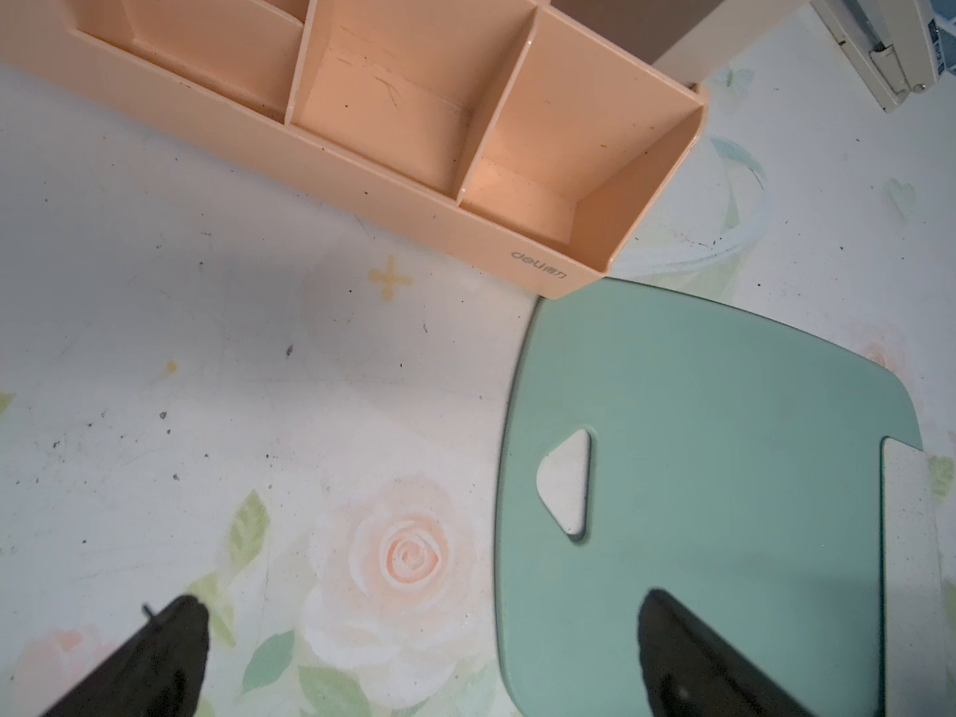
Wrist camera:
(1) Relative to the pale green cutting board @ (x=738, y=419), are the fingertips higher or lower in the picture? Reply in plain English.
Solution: The fingertips are lower in the picture.
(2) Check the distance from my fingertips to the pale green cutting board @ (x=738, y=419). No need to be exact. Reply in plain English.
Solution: The distance from the fingertips to the pale green cutting board @ (x=738, y=419) is 29 centimetres.
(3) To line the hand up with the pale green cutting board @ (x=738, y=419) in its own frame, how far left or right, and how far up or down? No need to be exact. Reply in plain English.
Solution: The in-plane displacement from the gripper axis to the pale green cutting board @ (x=738, y=419) amounts to 21 centimetres to the right and 9 centimetres down.
